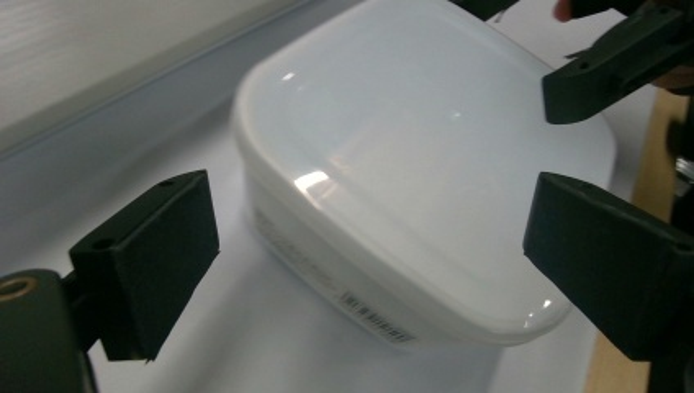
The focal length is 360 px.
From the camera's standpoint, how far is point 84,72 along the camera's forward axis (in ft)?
0.483

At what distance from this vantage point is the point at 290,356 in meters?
0.128

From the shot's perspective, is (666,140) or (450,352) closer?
(450,352)

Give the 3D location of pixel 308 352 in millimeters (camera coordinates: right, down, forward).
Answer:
(-13, 58, 130)

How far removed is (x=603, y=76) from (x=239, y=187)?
139mm

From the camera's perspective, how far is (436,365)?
0.456 ft

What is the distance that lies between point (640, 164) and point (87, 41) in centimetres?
34.1

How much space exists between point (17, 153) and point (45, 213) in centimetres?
2.9

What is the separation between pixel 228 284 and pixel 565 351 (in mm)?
149

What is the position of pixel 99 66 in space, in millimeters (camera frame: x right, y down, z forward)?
(-106, -56, 151)

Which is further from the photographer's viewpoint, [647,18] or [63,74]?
[63,74]

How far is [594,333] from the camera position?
6.51 inches

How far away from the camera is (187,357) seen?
0.391 ft

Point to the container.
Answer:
(426, 164)

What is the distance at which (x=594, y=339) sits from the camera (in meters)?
0.164

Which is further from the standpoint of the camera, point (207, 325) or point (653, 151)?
point (653, 151)

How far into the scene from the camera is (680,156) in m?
0.273

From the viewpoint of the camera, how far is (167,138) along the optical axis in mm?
160
